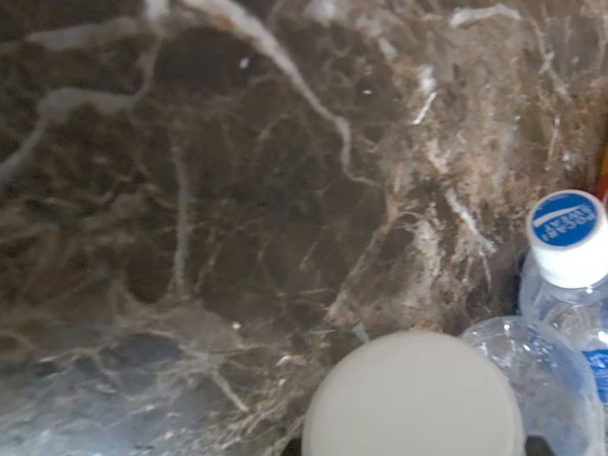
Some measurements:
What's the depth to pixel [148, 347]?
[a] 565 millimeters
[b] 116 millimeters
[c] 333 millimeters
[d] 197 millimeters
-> [b] 116 millimeters
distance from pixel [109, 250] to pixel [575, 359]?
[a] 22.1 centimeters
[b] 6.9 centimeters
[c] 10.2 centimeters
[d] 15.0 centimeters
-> [d] 15.0 centimeters
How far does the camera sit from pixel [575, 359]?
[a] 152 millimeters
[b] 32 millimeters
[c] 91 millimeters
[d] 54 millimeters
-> [a] 152 millimeters
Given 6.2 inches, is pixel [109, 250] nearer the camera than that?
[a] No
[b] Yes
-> [b] Yes
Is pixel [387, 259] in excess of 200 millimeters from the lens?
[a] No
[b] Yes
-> [a] No
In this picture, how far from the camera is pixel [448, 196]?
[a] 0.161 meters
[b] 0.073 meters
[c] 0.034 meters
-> [a] 0.161 meters
